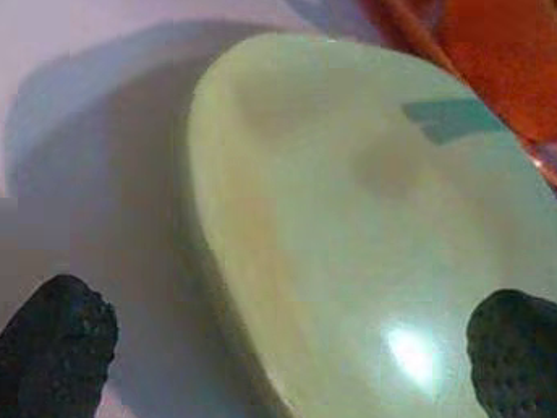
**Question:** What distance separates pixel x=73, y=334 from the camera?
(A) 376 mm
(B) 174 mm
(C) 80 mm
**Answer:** C

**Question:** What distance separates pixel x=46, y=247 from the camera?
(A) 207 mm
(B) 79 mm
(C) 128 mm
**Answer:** C

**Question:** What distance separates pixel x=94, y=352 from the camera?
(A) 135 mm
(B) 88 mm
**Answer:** B

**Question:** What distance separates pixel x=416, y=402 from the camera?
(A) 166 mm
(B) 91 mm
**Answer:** A

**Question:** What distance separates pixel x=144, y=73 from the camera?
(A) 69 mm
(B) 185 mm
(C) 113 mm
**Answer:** B

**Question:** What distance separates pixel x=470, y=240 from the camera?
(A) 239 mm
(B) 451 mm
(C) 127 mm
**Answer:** A

